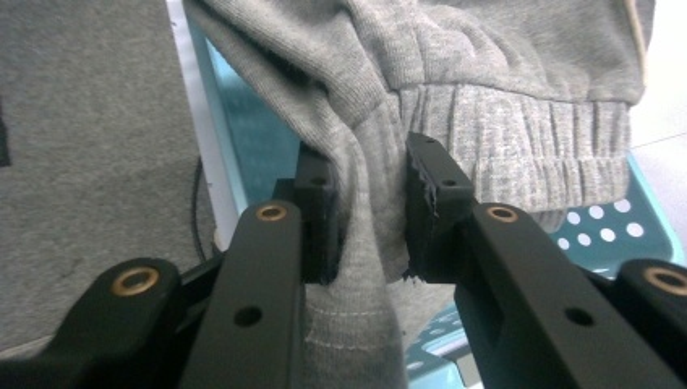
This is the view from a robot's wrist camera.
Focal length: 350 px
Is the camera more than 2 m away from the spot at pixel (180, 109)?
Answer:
No
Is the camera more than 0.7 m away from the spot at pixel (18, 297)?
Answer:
Yes
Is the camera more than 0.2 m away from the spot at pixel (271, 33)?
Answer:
No
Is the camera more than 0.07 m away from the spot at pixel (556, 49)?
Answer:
Yes
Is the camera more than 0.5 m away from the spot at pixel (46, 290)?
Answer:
Yes
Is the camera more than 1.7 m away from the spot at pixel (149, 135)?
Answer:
No
